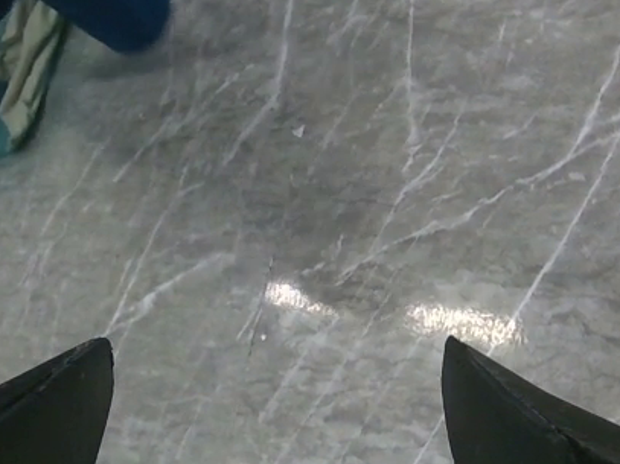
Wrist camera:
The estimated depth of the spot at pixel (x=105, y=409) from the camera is 0.139 m.
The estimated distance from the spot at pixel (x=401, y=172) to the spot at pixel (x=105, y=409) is 0.309 m.
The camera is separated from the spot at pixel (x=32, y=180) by 0.619 m.
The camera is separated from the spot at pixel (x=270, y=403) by 0.413 m.
